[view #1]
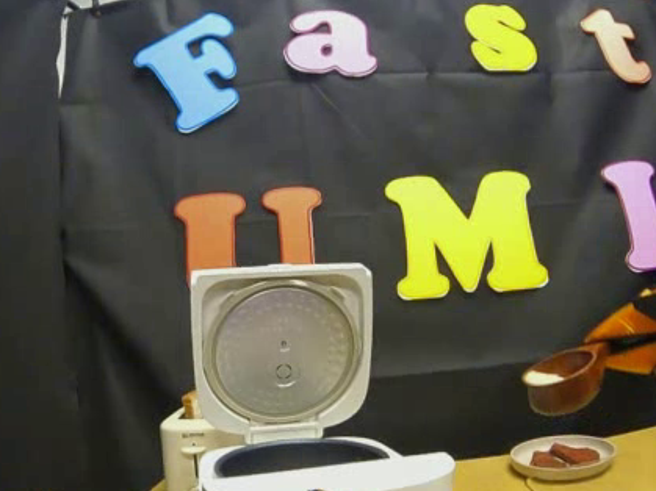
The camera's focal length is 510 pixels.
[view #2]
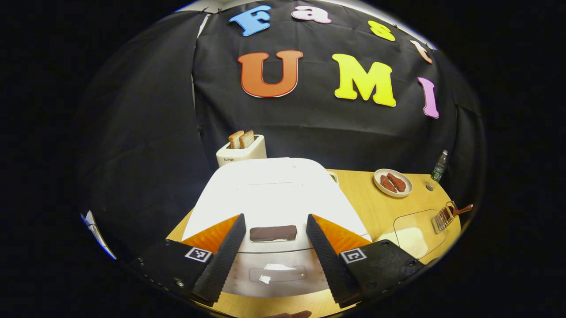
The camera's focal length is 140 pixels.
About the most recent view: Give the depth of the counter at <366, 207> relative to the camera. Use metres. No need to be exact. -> approx. 0.40 m
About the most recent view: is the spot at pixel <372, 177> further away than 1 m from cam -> no
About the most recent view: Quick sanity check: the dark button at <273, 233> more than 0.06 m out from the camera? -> yes
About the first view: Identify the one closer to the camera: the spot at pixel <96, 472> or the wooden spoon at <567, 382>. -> the wooden spoon at <567, 382>
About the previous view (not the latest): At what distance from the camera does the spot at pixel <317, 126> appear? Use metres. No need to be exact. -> approx. 1.18 m
